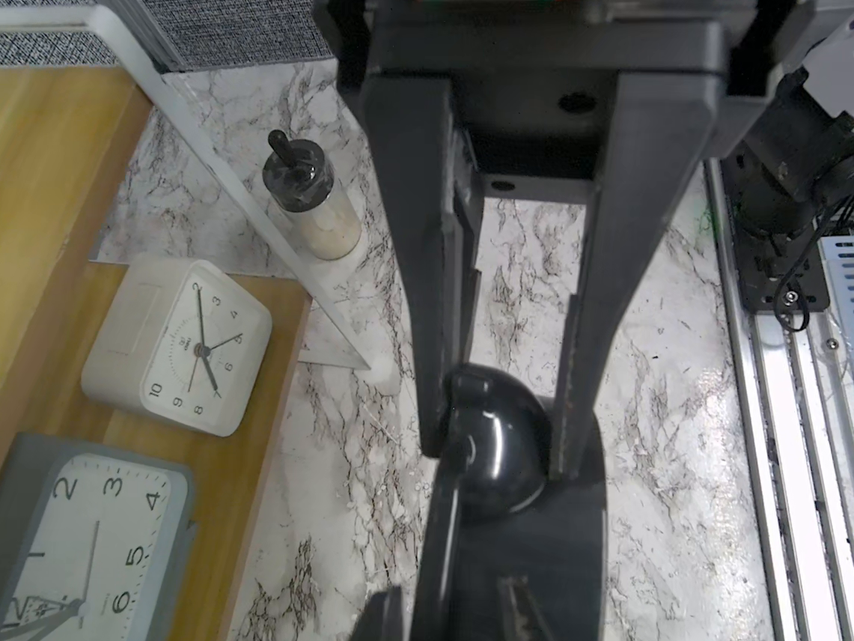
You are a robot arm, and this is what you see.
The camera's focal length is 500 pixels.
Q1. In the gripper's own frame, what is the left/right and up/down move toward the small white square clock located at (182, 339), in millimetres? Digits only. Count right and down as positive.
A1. -137, 37

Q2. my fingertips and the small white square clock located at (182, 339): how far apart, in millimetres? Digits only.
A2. 223

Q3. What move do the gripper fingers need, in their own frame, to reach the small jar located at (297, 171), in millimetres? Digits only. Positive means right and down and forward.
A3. -129, -1, 399

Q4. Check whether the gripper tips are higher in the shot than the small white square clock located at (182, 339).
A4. no

